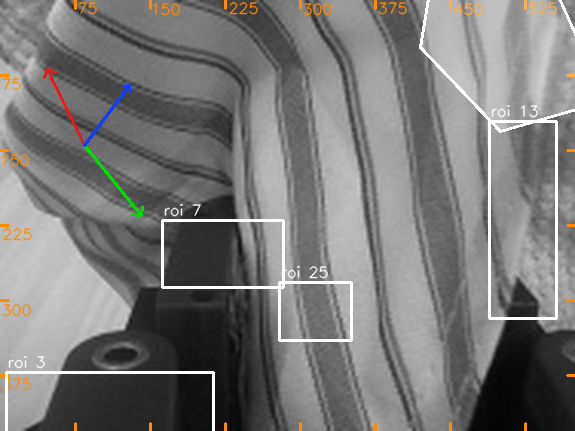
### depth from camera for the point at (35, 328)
around 267 mm

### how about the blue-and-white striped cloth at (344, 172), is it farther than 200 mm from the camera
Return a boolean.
false

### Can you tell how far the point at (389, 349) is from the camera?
around 76 mm

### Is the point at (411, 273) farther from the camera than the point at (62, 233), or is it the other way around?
the point at (62, 233)

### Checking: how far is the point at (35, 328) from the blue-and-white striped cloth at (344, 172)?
around 223 mm

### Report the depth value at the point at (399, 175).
around 78 mm

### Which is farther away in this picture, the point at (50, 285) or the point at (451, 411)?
the point at (50, 285)

